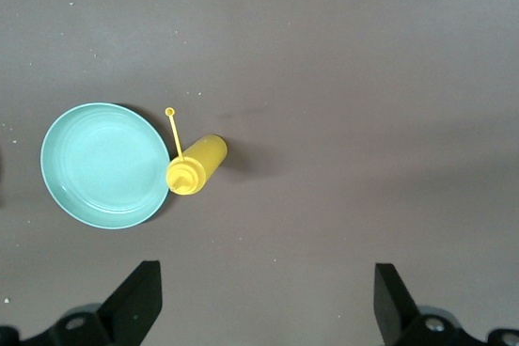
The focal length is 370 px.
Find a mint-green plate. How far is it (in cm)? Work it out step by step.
Pixel: (103, 156)
Edges: (104, 103), (104, 228)
Span in pixels = 228 - 103 = 125 px
Real span: about 19.6 cm
Depth = focal length * real span / span in pixels = 370 * 19.6 / 125 = 58.0 cm
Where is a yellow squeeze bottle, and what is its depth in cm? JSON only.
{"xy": [194, 165], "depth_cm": 43.0}
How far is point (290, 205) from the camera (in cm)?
58.1
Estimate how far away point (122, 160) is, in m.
0.566
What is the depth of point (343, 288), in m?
0.610
